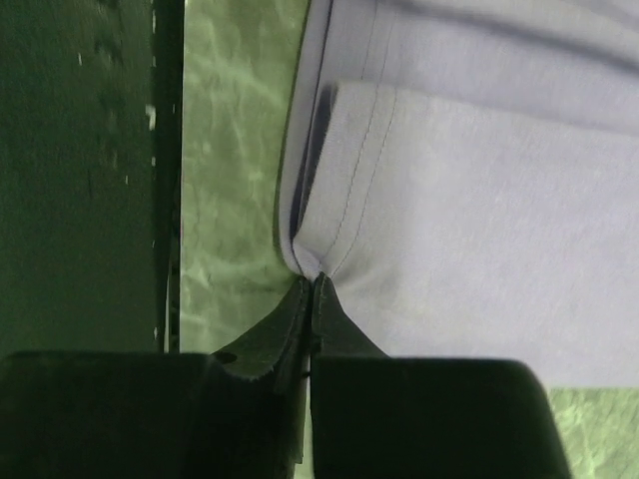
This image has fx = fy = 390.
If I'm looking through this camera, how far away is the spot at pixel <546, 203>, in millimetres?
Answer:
155 mm
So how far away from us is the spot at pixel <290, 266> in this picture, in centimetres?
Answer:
14.7 cm
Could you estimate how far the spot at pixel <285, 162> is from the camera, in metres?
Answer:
0.132 m
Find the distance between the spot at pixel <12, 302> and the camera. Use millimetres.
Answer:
131 mm
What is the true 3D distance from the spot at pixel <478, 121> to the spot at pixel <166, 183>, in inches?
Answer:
4.3 in
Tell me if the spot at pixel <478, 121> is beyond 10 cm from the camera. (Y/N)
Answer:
Y
